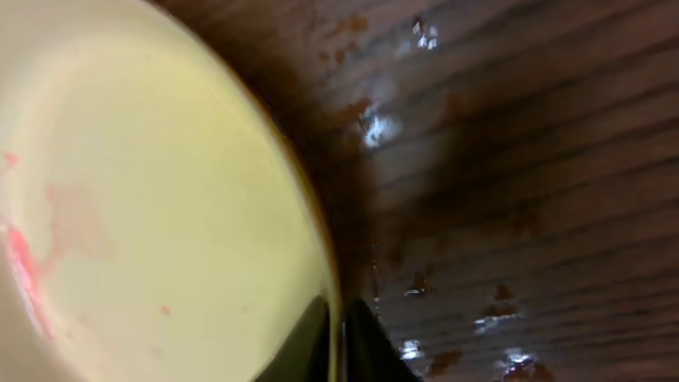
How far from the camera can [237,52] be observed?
0.116 m

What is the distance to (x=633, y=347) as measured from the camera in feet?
0.344

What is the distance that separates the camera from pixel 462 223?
11.0cm

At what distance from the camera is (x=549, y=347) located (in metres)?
0.111

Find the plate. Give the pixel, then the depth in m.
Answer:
[138,212], 0.126 m

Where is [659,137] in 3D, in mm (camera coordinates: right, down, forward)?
(87, -14, 91)

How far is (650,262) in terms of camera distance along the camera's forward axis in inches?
3.88

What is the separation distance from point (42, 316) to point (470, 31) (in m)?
0.207

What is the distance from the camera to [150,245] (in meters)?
0.128

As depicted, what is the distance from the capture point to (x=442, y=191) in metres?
0.109

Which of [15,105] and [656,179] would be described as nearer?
[656,179]

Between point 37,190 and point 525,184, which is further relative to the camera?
point 37,190

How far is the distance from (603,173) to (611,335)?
0.170 feet

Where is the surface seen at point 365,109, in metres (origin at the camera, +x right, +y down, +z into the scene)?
(0.009, -0.025, 0.109)

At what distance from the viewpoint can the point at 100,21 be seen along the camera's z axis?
11.1 cm

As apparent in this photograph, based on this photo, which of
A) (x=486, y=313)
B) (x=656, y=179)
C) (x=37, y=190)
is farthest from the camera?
(x=37, y=190)

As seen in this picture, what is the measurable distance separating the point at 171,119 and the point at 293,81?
0.041m

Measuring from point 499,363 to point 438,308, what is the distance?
1.10 inches
